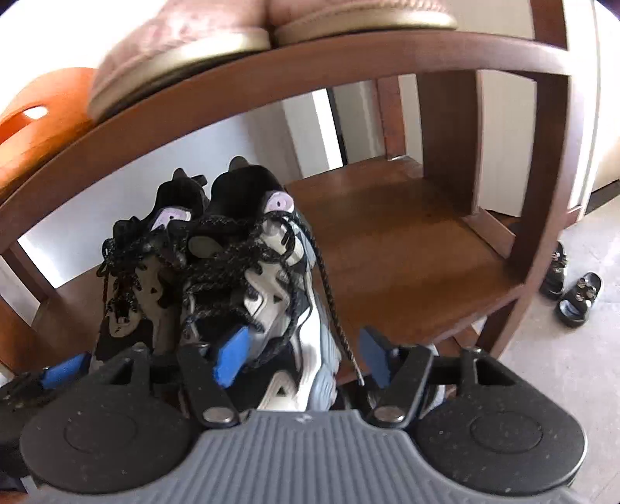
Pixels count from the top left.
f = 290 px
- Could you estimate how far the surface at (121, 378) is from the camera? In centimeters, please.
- The camera is 7.2 cm from the surface at (121, 378).
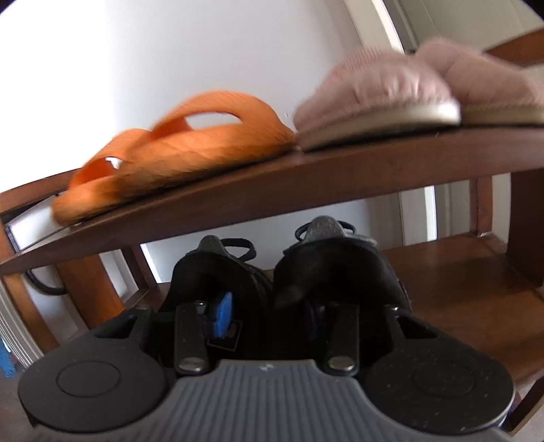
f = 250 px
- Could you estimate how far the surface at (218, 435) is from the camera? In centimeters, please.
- The camera is 3.7 cm from the surface at (218, 435).
